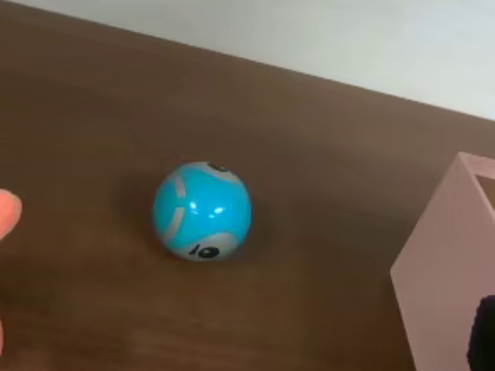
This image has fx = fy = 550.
Query: Can you estimate how wide the blue ball actually is? Give it in inches. A rough figure will do.
Result: 2 inches
